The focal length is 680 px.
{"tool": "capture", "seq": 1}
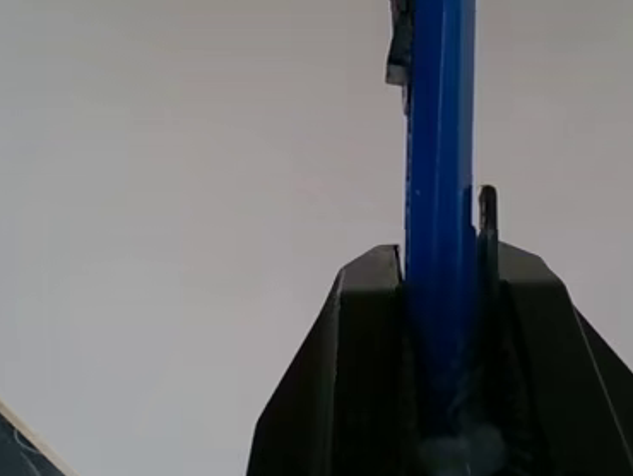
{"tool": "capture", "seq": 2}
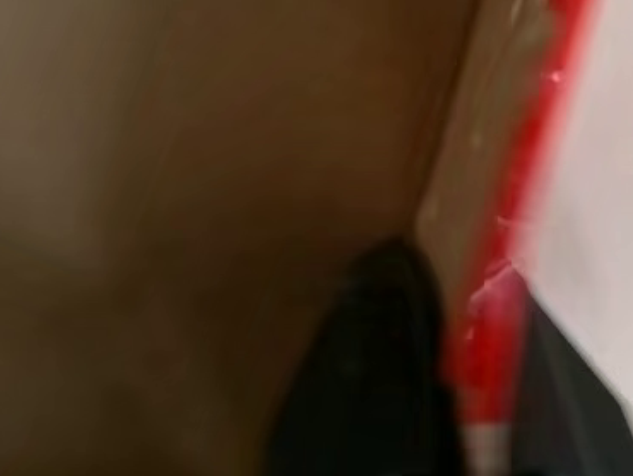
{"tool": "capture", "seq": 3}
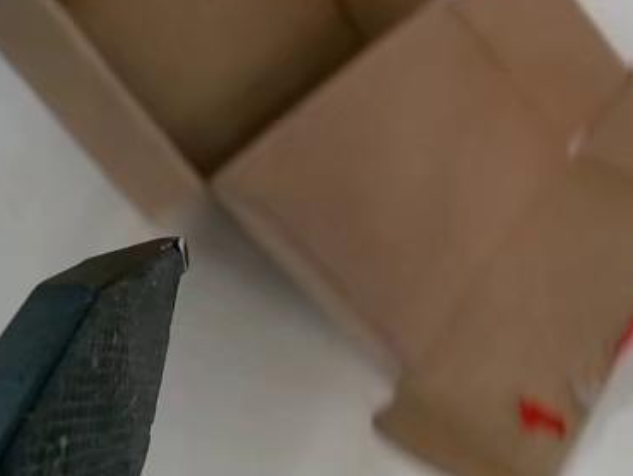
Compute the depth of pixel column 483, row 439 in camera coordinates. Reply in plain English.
From the lens, pixel column 483, row 439 is about 20.4 centimetres away.
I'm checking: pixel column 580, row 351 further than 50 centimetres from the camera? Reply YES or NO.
NO
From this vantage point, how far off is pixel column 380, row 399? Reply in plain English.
Measured from the camera, pixel column 380, row 399 is 23.3 centimetres away.
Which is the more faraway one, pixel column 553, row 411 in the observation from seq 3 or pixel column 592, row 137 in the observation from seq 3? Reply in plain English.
Given pixel column 553, row 411 in the observation from seq 3 and pixel column 592, row 137 in the observation from seq 3, the farther one from the lens is pixel column 592, row 137 in the observation from seq 3.
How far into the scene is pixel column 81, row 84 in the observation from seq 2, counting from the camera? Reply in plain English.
Looking through the camera, pixel column 81, row 84 in the observation from seq 2 is about 8.7 centimetres away.
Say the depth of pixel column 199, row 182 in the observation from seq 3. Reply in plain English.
Pixel column 199, row 182 in the observation from seq 3 sits 19.8 centimetres from the camera.
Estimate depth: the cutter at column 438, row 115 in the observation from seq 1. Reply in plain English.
In camera coordinates, the cutter at column 438, row 115 in the observation from seq 1 has a depth of 7.5 centimetres.
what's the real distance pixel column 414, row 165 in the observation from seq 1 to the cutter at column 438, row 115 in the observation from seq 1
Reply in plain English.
The distance of pixel column 414, row 165 in the observation from seq 1 from the cutter at column 438, row 115 in the observation from seq 1 is about 0.6 centimetres.
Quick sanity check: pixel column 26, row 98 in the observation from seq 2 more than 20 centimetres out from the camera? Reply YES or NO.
NO
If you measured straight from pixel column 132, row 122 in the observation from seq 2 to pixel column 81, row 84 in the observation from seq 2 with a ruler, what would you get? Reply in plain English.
distance from pixel column 132, row 122 in the observation from seq 2 to pixel column 81, row 84 in the observation from seq 2 is roughly 0.8 centimetres
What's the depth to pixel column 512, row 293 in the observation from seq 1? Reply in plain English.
The distance between the lens and pixel column 512, row 293 in the observation from seq 1 is 7.3 centimetres.
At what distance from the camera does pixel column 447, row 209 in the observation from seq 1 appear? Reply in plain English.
Along the camera's viewing axis, pixel column 447, row 209 in the observation from seq 1 is 7.4 centimetres out.
